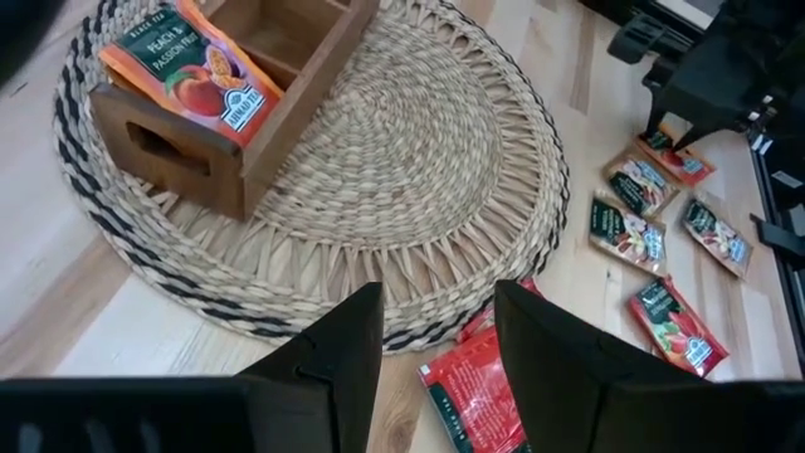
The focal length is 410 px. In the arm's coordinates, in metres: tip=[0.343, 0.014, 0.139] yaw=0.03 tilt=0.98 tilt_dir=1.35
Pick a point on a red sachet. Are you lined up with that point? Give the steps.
Red sachet: pixel (472, 385)
Spot straight below the gripper: (336, 401)
Error right in the picture ~ 0.076 m
Error up in the picture ~ 0.012 m
Picture right, in the arm's axes = (cos(yaw), sin(yaw)) = (cos(0.03), sin(0.03)) = (1.000, 0.030)
Picture up, in the arm's axes = (-sin(yaw), cos(yaw)) = (-0.030, 1.000)
Move = error right * picture right + error up * picture up = 0.076 * (1.000, 0.030) + 0.012 * (-0.030, 1.000) = (0.076, 0.014) m
Goal = tip + move = (0.343, 0.014) + (0.076, 0.014) = (0.419, 0.028) m
Distance to move = sqrt(0.076**2 + 0.014**2) = 0.077 m
Lined up (within 0.02 m)? 0.077 >= 0.02, so no
